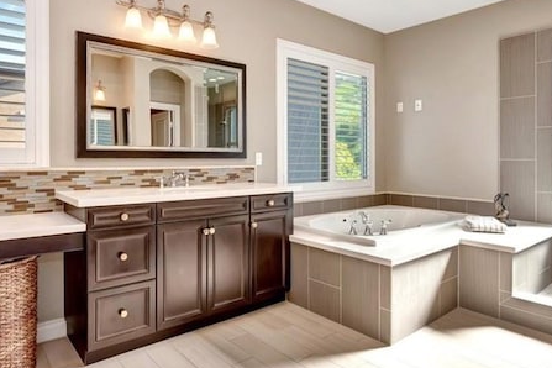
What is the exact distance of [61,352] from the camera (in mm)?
2154

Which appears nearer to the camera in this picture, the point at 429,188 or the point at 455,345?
the point at 455,345

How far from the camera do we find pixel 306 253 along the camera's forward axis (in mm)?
2835

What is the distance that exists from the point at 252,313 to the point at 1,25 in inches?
89.7

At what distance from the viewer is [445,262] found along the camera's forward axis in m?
2.79

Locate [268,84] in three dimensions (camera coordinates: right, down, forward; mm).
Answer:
(-67, -841, 3398)

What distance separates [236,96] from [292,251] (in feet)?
4.23

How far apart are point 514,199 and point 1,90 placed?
3935mm

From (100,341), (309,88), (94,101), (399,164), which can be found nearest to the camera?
(100,341)

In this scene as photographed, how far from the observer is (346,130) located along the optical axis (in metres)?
4.14

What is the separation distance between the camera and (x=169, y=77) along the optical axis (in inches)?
110

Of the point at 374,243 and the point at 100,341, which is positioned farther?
the point at 374,243

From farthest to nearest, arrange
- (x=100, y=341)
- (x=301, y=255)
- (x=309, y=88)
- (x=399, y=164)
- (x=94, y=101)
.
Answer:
(x=399, y=164)
(x=309, y=88)
(x=301, y=255)
(x=94, y=101)
(x=100, y=341)

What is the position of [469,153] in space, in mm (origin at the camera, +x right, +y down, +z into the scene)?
(1862, -285, 3875)

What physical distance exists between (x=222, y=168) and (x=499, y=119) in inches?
100

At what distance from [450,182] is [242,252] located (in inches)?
96.7

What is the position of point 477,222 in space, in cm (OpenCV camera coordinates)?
(158, 31, 314)

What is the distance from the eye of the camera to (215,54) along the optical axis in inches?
120

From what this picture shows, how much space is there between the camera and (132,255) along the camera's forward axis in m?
2.13

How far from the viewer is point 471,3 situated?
3.69 metres

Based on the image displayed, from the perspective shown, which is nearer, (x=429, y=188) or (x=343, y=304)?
(x=343, y=304)

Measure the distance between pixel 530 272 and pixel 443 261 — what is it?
669mm

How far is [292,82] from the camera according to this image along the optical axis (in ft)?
11.9
